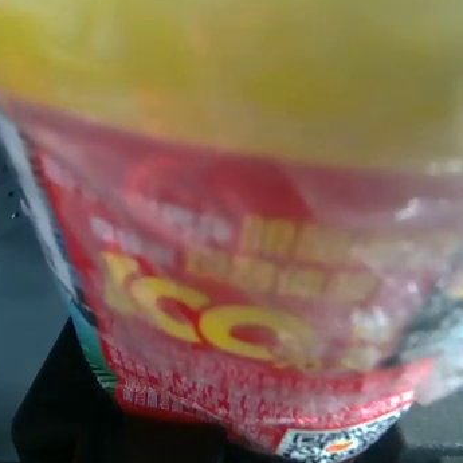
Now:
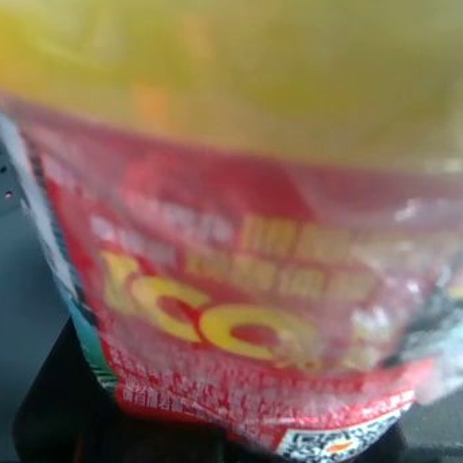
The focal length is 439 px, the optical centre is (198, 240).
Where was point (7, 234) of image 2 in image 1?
out of view
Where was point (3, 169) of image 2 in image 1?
out of view
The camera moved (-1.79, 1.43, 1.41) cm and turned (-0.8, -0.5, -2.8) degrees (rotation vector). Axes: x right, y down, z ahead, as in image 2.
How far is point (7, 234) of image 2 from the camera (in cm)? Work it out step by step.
Same point in image 1: out of view, so can't triangulate
Depth ≈ 36.9 cm
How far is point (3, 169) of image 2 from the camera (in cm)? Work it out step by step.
Same point in image 1: out of view, so can't triangulate
Depth ≈ 33.8 cm
